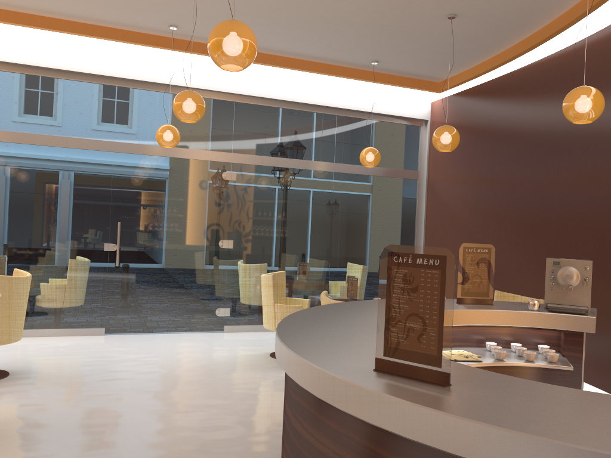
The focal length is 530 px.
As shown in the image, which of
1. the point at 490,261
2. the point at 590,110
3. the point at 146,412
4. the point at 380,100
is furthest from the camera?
the point at 380,100

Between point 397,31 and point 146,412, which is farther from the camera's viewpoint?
point 397,31

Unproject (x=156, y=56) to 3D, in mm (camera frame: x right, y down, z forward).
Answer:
(-2063, -2384, 7302)

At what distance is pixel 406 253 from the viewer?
5.53 feet

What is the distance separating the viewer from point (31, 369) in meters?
5.41

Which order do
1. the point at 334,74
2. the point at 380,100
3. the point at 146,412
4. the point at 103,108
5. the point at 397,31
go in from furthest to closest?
1. the point at 380,100
2. the point at 334,74
3. the point at 103,108
4. the point at 397,31
5. the point at 146,412

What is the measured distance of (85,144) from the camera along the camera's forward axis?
23.2 ft

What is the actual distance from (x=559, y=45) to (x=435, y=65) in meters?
1.77

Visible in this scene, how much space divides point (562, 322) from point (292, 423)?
6.86ft

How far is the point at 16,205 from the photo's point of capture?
6803 millimetres

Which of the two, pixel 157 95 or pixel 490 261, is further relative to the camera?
pixel 157 95

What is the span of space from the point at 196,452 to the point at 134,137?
489cm

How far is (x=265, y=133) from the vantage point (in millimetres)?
7959

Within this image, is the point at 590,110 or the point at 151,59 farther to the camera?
the point at 151,59

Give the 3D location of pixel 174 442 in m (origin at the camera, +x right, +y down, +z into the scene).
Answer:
(-0.93, 1.52, 3.76)

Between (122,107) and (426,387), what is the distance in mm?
6711

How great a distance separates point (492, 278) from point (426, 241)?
5.21 meters

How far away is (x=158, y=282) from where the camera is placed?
24.4ft

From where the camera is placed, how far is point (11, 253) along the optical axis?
267 inches

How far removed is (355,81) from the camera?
320 inches

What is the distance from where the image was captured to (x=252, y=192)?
7894mm

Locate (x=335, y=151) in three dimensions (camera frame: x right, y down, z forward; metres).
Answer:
(0.48, -1.23, 8.36)

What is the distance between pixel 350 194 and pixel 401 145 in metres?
1.25
